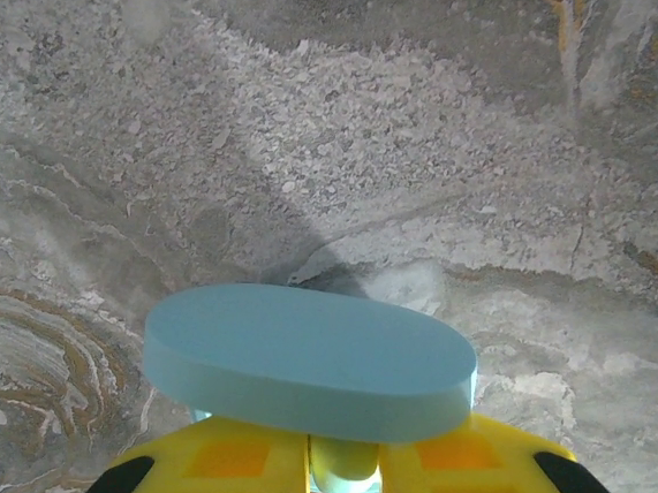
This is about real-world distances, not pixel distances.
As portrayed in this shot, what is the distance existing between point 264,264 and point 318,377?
0.184ft

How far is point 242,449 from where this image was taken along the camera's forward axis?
0.070 meters

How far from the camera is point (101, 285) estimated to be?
0.124 metres

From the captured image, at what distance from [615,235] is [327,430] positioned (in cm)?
8.4

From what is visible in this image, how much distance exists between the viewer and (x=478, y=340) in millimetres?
113

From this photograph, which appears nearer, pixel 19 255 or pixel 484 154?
pixel 484 154

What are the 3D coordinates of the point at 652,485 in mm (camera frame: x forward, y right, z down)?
(114, 83, 61)

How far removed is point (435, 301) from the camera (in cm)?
11.3

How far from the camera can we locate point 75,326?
127mm

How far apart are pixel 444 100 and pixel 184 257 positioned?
0.249 ft

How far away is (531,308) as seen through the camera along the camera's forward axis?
0.110 m

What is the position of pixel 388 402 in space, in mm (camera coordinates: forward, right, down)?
(63, 8, 22)

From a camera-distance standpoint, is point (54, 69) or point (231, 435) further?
point (54, 69)

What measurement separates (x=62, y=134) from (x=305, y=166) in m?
0.065

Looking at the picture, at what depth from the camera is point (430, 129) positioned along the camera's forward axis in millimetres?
105

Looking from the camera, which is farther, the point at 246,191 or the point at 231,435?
the point at 246,191

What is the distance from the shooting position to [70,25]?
0.366 ft

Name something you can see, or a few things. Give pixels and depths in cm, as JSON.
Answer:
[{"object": "cyan charging case", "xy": [305, 359], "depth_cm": 6.9}]
